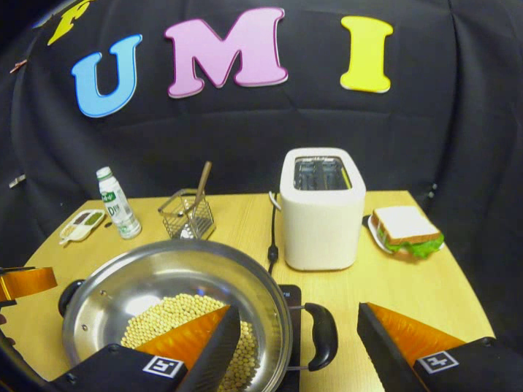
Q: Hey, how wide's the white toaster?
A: 0.111 m
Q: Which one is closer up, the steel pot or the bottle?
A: The steel pot
